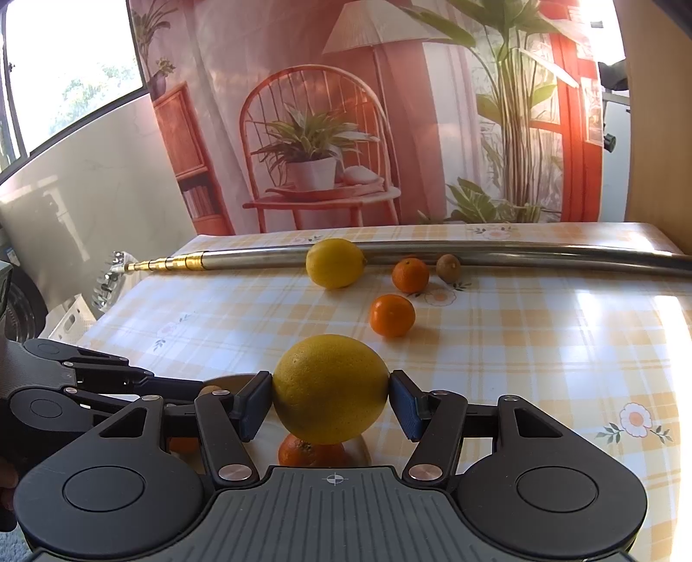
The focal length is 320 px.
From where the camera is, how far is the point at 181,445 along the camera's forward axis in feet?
0.63

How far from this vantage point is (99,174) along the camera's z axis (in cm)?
101.0

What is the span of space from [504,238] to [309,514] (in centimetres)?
42.3

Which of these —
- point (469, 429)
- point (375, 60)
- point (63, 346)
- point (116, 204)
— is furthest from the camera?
point (116, 204)

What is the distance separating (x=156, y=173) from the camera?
111.0 centimetres

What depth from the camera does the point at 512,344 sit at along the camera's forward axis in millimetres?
235

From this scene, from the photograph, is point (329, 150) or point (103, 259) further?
point (103, 259)

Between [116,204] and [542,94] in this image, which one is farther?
[116,204]

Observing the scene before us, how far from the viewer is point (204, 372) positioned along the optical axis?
0.958ft

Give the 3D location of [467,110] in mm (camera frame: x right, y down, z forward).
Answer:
(289, -406, 552)

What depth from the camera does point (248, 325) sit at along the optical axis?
1.122ft

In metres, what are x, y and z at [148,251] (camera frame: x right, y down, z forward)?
(-0.798, -0.222, 1.247)

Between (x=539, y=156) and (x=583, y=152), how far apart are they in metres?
0.11

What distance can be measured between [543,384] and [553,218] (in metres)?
0.58

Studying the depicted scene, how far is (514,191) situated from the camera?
0.61 metres

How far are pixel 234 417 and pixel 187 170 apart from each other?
3.429 ft

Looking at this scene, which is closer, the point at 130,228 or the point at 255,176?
the point at 255,176

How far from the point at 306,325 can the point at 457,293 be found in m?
0.15

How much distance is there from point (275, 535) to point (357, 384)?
0.283 ft

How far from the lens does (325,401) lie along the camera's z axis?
0.12 meters

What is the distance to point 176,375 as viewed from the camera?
11.67 inches

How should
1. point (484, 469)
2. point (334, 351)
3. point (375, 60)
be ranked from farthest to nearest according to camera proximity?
1. point (375, 60)
2. point (334, 351)
3. point (484, 469)

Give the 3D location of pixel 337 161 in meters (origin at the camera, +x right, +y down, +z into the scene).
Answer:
(0.015, -0.348, 0.746)
